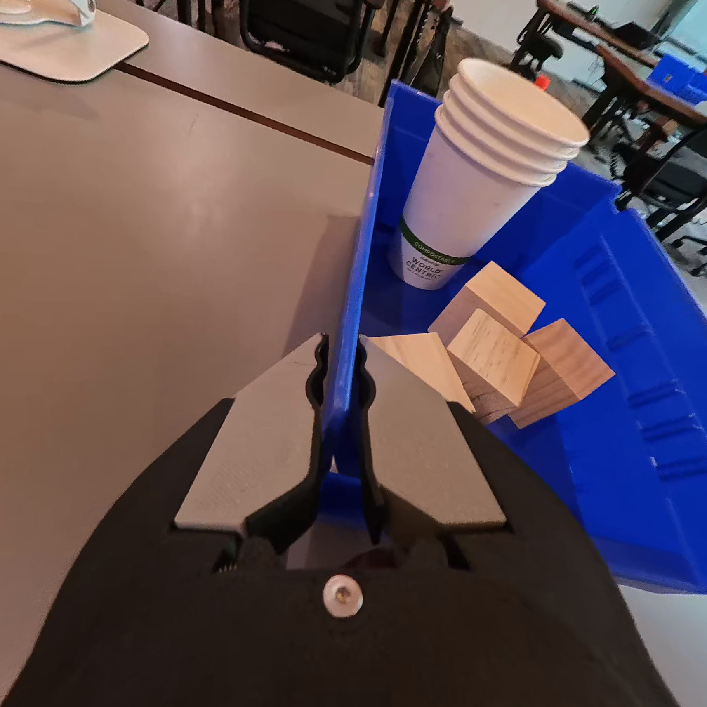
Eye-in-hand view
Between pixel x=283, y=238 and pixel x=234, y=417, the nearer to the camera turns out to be pixel x=234, y=417.
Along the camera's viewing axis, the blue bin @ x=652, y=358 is 22.6cm out.
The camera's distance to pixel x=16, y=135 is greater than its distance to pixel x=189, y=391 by 6.1cm.
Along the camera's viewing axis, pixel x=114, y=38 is 35.5cm out.
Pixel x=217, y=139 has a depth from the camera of 32.5cm.
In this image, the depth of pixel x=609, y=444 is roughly 22.5cm.
